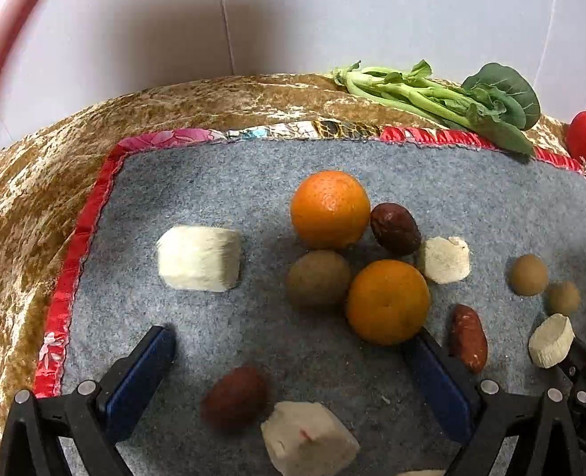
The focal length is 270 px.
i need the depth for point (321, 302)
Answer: 10.1 centimetres
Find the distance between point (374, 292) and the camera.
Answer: 9.0 centimetres
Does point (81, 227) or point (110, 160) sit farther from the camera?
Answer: Point (110, 160)
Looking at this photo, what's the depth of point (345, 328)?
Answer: 10.5 centimetres
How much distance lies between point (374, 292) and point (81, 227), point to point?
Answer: 15.7 centimetres
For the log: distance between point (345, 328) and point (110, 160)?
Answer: 17.7 centimetres
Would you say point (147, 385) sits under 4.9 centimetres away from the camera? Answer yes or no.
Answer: No
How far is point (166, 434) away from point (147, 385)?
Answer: 2.4 centimetres
